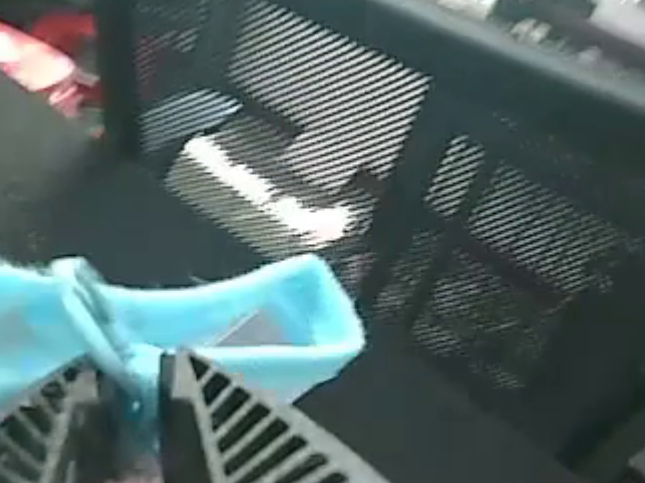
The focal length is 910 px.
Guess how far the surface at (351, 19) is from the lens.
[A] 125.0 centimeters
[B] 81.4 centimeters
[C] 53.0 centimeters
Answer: C
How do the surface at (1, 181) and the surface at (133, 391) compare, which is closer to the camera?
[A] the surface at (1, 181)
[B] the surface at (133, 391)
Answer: B
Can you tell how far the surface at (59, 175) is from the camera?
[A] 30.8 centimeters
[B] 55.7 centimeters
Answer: B
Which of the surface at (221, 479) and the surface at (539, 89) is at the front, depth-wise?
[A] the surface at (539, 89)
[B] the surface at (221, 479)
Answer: B
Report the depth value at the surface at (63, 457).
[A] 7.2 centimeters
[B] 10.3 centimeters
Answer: B
